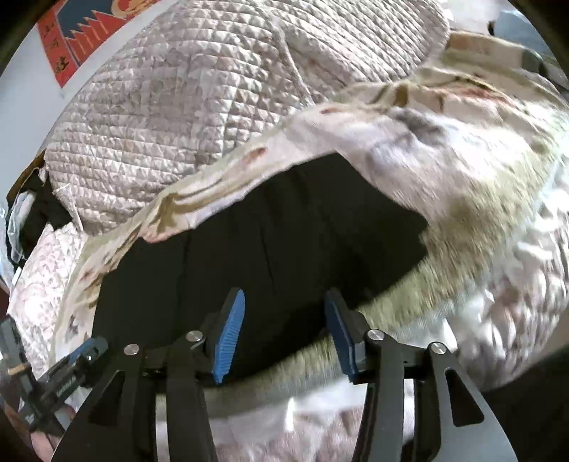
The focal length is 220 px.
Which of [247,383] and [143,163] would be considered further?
[143,163]

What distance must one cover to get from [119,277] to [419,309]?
1.187 ft

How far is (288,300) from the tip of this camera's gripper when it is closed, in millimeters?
6

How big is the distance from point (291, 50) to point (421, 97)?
0.314 m

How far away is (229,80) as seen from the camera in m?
0.380

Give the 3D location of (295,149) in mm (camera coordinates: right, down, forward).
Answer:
(20, -141, 326)

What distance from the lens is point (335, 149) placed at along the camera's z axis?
0.886ft

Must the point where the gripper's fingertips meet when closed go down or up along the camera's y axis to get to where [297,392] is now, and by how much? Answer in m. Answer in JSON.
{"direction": "down", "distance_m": 0.059}

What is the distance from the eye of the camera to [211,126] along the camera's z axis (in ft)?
1.455

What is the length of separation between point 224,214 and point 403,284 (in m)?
0.200

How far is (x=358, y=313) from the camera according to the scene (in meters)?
0.092

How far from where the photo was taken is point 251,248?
0.179 metres

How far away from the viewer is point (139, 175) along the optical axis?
473 mm

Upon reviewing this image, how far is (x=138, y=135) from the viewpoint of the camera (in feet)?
1.431

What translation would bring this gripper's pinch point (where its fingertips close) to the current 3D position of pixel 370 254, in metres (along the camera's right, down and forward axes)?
(0.054, -0.026, 0.002)

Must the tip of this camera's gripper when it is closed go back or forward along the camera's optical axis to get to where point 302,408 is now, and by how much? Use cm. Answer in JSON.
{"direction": "back", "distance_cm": 2.1}

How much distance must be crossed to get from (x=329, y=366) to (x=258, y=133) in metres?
0.512

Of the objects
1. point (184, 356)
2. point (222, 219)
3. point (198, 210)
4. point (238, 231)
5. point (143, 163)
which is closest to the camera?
point (184, 356)

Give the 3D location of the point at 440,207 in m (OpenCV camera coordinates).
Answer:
(0.123, -0.024, 0.137)

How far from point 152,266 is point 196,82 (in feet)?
1.358

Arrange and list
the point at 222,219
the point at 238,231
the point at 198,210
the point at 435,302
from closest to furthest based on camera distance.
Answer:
the point at 435,302 → the point at 238,231 → the point at 222,219 → the point at 198,210

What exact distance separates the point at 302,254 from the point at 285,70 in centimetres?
48.3

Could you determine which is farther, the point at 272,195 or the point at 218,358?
the point at 272,195

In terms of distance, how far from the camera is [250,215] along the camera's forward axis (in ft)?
0.693

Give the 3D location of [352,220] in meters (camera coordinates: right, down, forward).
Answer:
(0.050, -0.013, 0.151)

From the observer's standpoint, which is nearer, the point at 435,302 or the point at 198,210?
the point at 435,302

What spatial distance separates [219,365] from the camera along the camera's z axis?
0.215 ft
